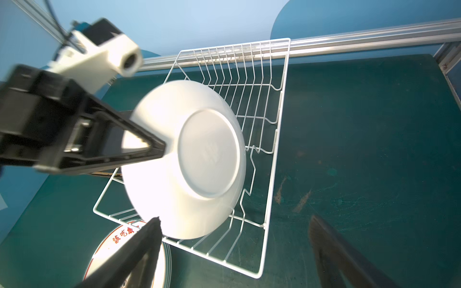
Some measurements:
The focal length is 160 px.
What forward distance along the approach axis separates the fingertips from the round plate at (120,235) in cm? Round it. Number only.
17

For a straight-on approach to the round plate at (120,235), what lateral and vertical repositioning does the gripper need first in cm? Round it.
left: 26 / down: 28

